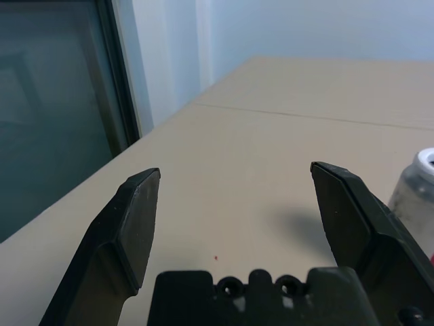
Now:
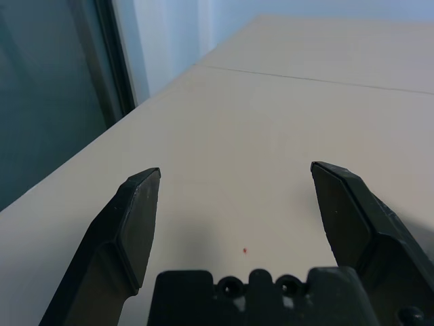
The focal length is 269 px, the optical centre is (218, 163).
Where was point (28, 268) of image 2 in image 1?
[42, 274]
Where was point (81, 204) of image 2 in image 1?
[88, 222]
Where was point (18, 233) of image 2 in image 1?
[35, 245]
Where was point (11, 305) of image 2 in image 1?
[29, 303]
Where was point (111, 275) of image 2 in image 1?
on the gripper
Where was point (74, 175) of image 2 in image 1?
[83, 198]
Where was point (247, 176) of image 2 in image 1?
[232, 199]
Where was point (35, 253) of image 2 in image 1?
[49, 262]
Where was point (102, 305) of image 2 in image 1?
on the gripper
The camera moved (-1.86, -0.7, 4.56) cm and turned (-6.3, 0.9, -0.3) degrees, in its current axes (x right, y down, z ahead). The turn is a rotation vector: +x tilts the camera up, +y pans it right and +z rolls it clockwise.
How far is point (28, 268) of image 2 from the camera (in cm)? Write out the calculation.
Same point in image 1: (42, 274)
Lens distortion: small
Corrected for the turn = (42, 274) rotated by (6.3, -0.9, 0.3) degrees = (42, 241)
Disparity in y = 241 - 268 = -27 px
Pixels from centre = 241 - 163 = 78 px
Depth = (focal length · move down - pixels from centre · move ahead) / disparity = (269 · (-0.7) - 78 · 4.56) / (-27) = (-188.3 - 355.68) / (-27) = -543.98 / (-27) = 20.1 cm
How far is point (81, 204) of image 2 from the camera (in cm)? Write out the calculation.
Same point in image 1: (88, 222)
Lens distortion: small
Corrected for the turn = (88, 222) rotated by (6.3, -0.9, 0.3) degrees = (85, 191)
Disparity in y = 191 - 204 = -13 px
Pixels from centre = 191 - 163 = 28 px
Depth = (focal length · move down - pixels from centre · move ahead) / disparity = (269 · (-0.7) - 28 · 4.56) / (-13) = (-188.3 - 127.68) / (-13) = -315.98 / (-13) = 24.3 cm
